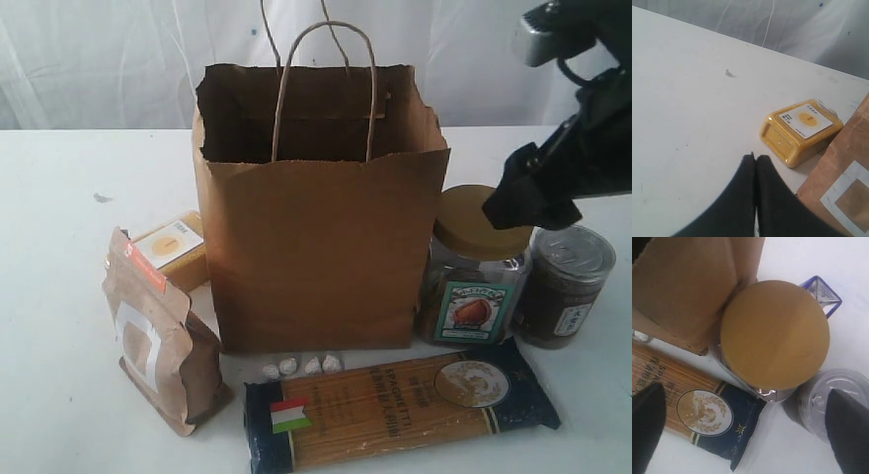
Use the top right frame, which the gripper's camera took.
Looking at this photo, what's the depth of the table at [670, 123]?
About 14.9 in.
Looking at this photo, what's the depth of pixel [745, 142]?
About 15.5 in.
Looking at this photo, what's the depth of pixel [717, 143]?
About 14.7 in.
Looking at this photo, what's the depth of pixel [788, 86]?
About 23.0 in.
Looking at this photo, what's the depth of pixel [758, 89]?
About 20.9 in.
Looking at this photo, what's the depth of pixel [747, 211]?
About 2.9 in.
